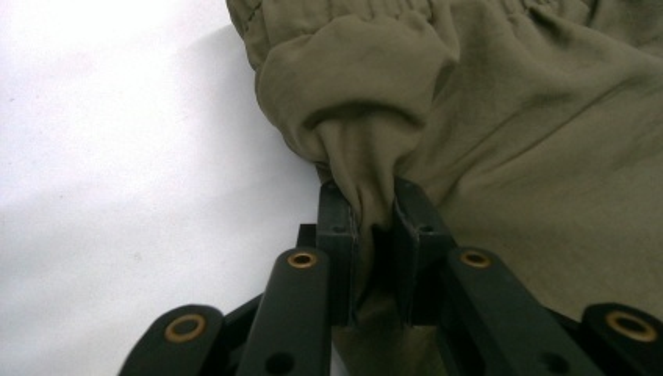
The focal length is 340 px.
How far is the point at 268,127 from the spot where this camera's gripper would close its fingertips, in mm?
43

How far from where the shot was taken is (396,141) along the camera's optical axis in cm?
9.3

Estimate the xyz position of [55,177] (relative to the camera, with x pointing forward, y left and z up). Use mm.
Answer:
(107, 88, 3)

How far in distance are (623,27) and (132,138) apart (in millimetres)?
202

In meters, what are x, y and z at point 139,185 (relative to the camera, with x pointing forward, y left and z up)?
(0.109, 0.062, 0.001)

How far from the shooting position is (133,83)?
119mm

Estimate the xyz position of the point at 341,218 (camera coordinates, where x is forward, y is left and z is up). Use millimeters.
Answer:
(80, -2, -7)

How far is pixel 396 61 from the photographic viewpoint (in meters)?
0.092

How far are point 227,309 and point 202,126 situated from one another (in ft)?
0.201

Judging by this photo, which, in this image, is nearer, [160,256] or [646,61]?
[160,256]

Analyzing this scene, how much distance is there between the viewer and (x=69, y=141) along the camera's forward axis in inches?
4.36

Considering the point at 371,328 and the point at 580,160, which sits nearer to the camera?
the point at 371,328

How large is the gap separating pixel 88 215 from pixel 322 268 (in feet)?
0.273

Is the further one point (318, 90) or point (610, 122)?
point (610, 122)

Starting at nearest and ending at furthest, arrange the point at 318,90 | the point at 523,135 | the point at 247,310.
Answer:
the point at 247,310
the point at 318,90
the point at 523,135

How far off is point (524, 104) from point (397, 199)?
0.058 meters

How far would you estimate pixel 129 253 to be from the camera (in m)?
0.103

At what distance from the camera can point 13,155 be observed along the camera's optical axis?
10.8 centimetres

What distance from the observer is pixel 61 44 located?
120 mm

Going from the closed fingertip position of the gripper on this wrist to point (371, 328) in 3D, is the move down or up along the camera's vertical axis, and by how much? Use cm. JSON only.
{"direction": "down", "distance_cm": 2.8}

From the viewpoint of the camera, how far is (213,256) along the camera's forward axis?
0.105m

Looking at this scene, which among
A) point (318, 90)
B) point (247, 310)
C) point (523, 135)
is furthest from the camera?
point (523, 135)

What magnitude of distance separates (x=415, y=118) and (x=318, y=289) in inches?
2.21

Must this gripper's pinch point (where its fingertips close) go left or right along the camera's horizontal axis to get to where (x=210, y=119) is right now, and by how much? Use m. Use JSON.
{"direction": "left", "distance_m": 0.052}

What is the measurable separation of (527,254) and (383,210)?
4.5 cm

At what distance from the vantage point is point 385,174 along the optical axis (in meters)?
0.091

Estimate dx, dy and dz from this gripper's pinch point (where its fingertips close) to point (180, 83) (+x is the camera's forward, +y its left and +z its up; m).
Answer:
(0.007, 0.064, 0.045)
